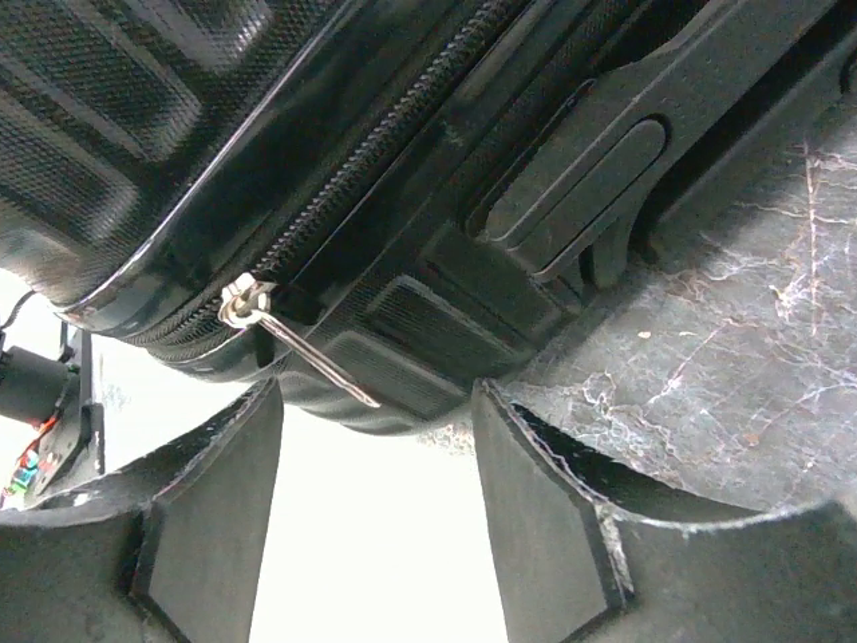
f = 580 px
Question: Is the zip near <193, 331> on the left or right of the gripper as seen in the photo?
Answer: left

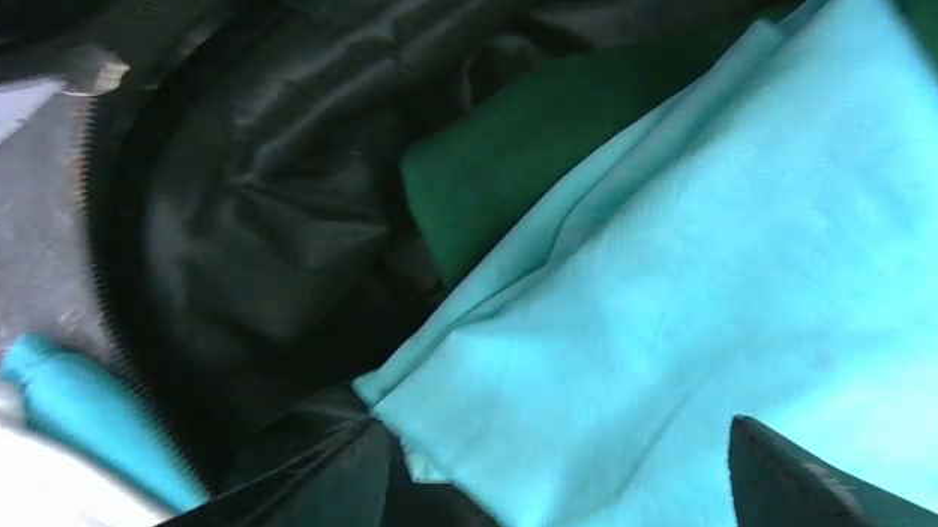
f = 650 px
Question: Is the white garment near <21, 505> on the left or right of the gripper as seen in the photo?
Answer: left

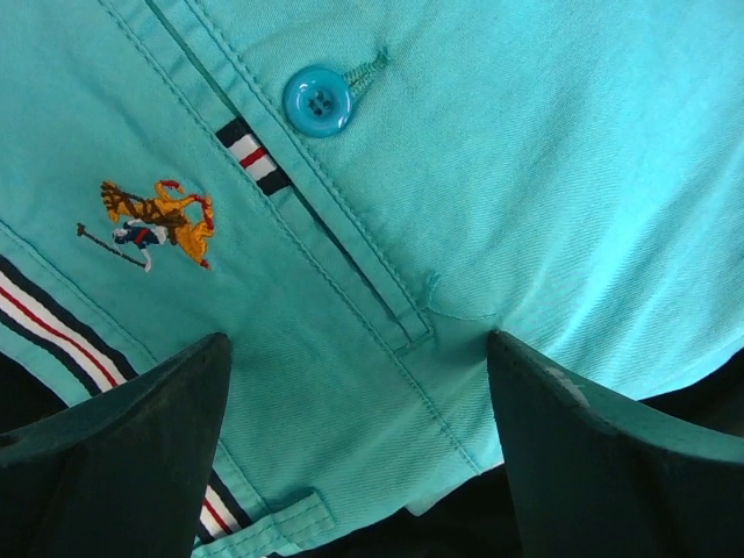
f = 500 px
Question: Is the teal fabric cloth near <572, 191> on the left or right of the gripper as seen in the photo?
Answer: right

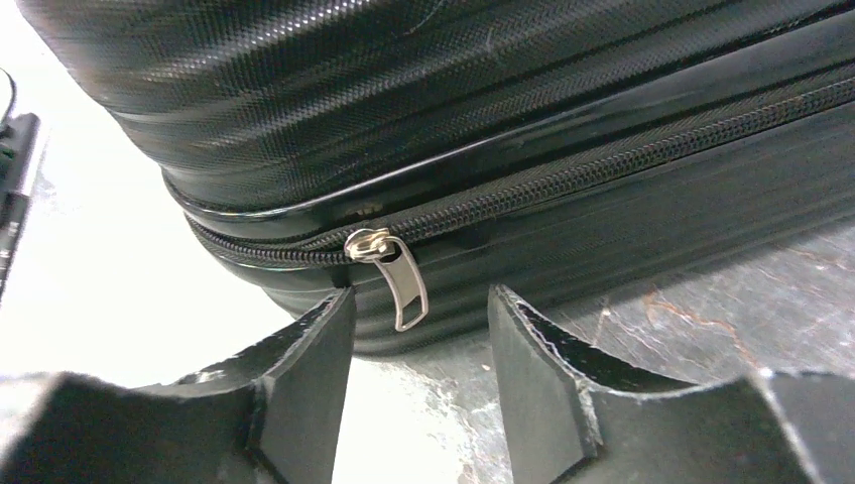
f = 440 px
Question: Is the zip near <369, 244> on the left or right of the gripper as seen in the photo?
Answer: left

